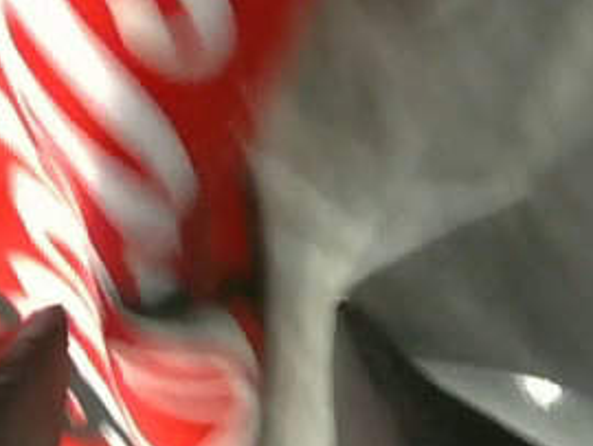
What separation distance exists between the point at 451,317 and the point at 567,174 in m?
0.03

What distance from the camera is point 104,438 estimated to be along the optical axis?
191mm

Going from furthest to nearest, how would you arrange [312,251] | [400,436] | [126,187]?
[312,251], [126,187], [400,436]

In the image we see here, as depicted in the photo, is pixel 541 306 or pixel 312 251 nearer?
pixel 541 306

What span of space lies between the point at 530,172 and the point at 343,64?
0.096 ft

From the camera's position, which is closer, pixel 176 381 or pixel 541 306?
pixel 541 306

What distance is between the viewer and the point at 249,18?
94 millimetres

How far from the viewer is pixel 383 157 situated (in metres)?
0.12

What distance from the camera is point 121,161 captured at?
0.357 ft

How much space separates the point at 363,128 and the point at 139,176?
3.3 cm

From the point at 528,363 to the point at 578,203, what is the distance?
3.0cm

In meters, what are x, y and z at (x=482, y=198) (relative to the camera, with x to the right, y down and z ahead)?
(0.024, -0.003, 0.117)

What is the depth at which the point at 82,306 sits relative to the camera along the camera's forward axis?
0.528 ft

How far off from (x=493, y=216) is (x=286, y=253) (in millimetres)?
44

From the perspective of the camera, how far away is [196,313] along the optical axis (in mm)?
143

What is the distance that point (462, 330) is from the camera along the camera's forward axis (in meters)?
0.13

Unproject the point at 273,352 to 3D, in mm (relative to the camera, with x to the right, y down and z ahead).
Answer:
(-5, 25, 170)

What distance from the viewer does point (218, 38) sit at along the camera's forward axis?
9.5 cm

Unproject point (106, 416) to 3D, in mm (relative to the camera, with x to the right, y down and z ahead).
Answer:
(-41, 42, 183)

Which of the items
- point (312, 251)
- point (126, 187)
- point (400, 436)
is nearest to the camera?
point (400, 436)

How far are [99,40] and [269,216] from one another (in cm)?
5.8

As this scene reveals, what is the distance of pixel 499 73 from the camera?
4.14 inches
